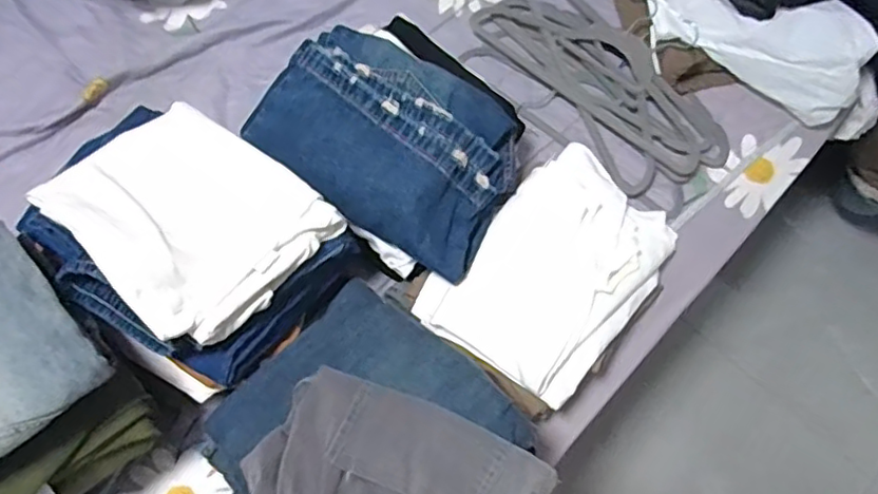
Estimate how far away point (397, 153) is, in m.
0.79
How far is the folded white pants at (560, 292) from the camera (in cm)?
82.8
